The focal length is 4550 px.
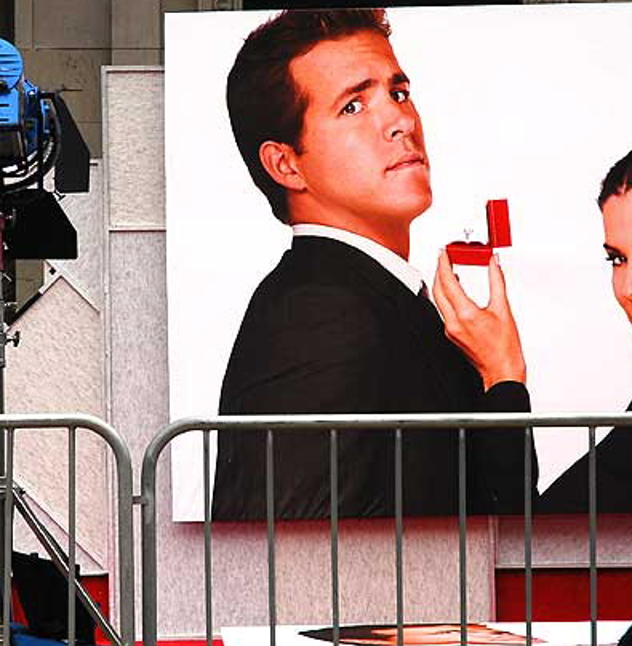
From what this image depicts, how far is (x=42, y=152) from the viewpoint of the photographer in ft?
54.7

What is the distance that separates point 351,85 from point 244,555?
238 cm

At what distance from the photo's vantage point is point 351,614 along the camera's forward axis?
879 inches

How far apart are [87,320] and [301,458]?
1.39 metres

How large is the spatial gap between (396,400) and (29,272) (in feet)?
39.9

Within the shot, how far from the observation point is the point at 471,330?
2206 cm

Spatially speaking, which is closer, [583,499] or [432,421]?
[432,421]

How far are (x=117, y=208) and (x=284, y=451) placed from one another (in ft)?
4.83

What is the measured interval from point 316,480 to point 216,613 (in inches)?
33.7

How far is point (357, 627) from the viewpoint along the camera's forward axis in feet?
68.8

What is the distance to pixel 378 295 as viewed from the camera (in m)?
22.2

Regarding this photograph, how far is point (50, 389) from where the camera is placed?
22.6 m

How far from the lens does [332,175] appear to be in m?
22.2

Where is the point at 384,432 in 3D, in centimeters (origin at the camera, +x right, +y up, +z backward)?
(34, -54, -2226)

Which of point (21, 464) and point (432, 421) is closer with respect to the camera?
point (432, 421)

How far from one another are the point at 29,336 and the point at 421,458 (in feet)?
6.88

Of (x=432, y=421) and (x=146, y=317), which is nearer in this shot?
(x=432, y=421)

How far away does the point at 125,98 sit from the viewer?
22.3m

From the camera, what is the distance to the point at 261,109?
2212cm

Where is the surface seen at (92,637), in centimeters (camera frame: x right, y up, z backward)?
(-80, -112, -1630)

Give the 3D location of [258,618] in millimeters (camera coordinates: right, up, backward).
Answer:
(-285, -1459, -22524)
